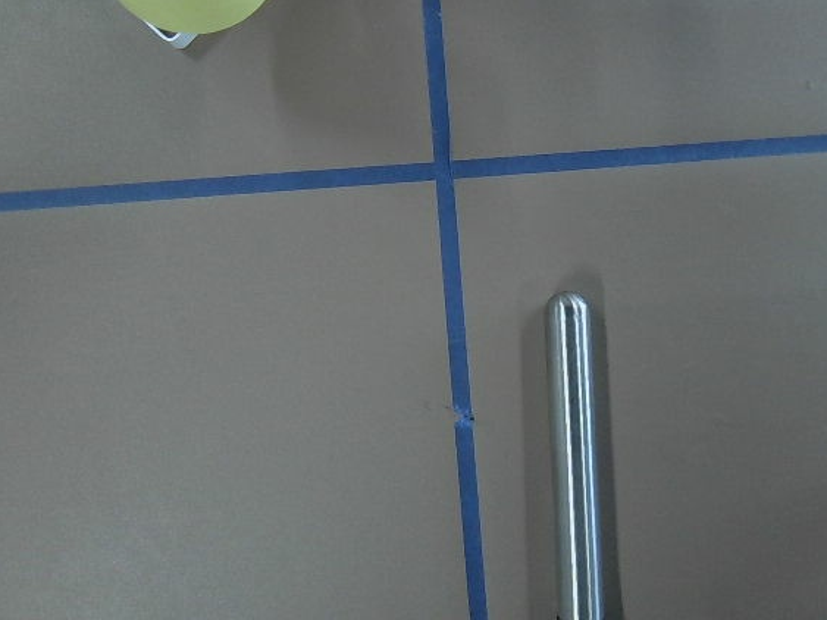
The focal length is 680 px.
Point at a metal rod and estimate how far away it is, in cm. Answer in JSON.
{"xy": [569, 310], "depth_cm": 36.1}
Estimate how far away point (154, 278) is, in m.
0.367
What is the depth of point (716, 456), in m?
0.382
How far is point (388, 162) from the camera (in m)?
0.371
